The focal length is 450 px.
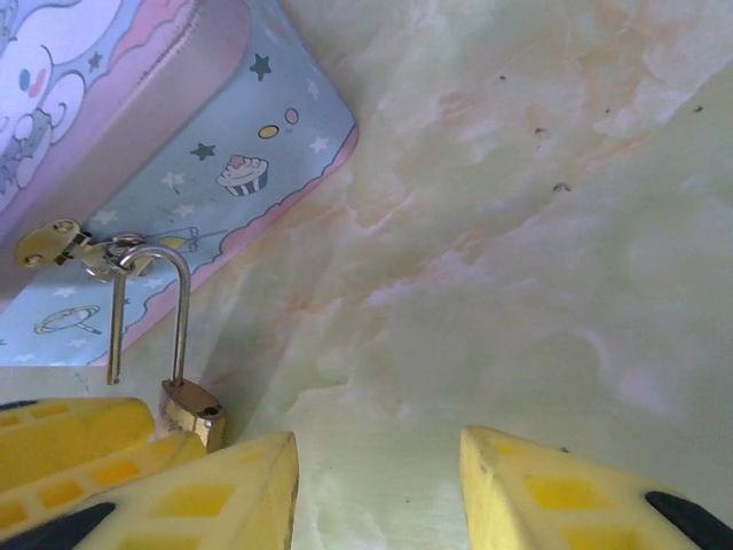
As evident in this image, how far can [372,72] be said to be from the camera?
164 millimetres

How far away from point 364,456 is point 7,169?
13.6 cm

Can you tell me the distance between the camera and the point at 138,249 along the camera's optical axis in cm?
14.5

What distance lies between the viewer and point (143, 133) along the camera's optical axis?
114 mm

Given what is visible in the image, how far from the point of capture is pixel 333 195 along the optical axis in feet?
0.536

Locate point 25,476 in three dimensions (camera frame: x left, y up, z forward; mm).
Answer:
(103, -60, 133)

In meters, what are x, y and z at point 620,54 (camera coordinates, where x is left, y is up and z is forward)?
(-0.071, 0.063, 0.125)

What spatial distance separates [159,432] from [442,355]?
0.113 metres

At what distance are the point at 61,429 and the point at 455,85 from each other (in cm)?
16.9

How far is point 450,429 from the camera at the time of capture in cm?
13.0

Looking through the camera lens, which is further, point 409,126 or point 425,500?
point 409,126

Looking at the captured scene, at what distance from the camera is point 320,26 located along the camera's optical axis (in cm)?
18.1

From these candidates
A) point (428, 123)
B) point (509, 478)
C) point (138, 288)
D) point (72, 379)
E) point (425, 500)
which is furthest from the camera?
point (72, 379)

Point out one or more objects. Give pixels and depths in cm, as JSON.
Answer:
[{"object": "cartoon tin", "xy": [218, 126], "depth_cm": 12.3}]

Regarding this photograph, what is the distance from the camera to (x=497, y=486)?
0.216ft

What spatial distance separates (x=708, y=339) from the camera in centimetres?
10.5

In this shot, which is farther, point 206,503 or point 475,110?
point 475,110

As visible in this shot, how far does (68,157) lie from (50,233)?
0.026m
